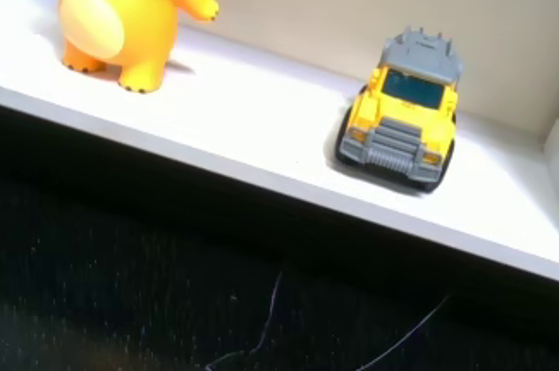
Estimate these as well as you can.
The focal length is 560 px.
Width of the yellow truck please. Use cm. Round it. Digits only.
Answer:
5
